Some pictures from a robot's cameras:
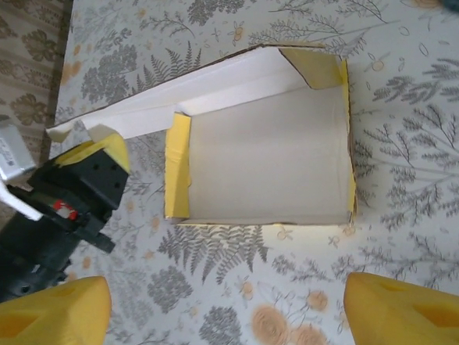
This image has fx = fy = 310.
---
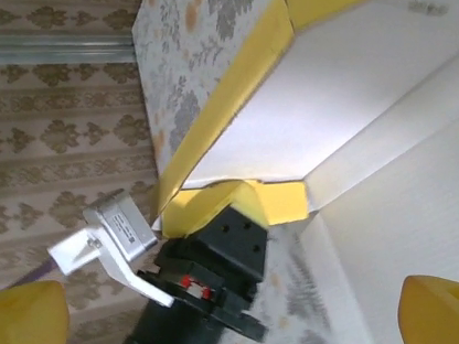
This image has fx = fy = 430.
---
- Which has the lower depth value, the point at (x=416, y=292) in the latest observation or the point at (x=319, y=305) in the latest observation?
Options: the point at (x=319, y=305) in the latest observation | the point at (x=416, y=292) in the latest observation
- the point at (x=416, y=292) in the latest observation
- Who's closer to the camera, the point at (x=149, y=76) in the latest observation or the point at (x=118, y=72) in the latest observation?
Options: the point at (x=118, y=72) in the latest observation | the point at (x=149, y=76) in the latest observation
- the point at (x=149, y=76) in the latest observation
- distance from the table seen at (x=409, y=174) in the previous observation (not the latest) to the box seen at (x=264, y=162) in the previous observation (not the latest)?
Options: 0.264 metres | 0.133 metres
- 0.133 metres
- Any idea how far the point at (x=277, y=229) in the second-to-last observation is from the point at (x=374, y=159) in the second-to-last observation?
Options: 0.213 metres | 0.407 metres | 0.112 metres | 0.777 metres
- 0.112 metres
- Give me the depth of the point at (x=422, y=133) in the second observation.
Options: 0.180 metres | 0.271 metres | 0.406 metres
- 0.271 metres
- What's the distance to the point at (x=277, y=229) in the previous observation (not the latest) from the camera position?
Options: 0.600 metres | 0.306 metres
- 0.306 metres
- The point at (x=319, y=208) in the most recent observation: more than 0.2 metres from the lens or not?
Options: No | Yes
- Yes
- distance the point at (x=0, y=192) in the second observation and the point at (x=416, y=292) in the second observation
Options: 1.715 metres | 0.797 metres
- 0.797 metres
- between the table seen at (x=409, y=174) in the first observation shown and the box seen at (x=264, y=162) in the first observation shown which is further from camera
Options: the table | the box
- the box
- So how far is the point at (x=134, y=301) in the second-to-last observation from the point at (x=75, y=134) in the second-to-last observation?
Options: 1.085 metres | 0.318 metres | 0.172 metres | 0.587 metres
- 0.318 metres
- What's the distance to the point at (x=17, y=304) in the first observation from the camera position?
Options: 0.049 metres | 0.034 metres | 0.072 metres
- 0.072 metres
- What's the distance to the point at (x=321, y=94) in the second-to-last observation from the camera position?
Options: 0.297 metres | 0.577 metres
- 0.297 metres
